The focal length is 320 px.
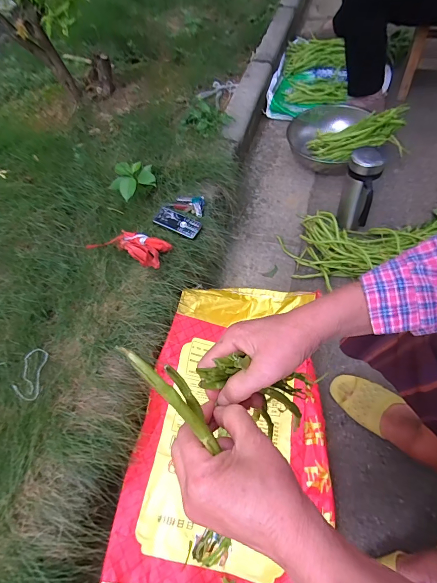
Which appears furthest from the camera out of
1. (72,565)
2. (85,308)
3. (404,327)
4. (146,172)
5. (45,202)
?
(45,202)

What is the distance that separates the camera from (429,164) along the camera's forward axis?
41.01 inches

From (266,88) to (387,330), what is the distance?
1277 mm

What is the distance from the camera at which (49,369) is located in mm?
713

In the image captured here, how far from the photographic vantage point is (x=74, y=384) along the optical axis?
2.220 feet

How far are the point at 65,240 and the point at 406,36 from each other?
154.7 centimetres

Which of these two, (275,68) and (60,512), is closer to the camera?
(60,512)

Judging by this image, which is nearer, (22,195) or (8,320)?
(8,320)

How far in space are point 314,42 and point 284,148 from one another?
0.679 metres

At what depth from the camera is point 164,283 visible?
73.5cm

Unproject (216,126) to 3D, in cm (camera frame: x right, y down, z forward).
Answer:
(-0.7, -56.0, 109.0)

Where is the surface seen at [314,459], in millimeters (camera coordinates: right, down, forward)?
(188, 330, 634)

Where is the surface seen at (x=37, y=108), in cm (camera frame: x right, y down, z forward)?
(-82.5, -83.6, 147.0)

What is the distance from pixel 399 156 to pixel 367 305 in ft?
3.227

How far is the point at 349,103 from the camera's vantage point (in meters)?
1.154

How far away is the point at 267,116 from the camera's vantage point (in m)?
1.296

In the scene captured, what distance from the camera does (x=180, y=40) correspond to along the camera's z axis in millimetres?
1551

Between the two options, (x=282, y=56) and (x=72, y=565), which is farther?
(x=282, y=56)

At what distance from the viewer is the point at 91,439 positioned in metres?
0.579

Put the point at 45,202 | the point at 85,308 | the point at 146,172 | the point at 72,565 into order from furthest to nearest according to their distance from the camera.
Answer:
the point at 45,202 → the point at 146,172 → the point at 85,308 → the point at 72,565

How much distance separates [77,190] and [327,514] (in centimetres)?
108.8

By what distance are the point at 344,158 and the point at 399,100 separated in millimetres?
362

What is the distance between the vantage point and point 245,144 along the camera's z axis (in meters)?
1.156
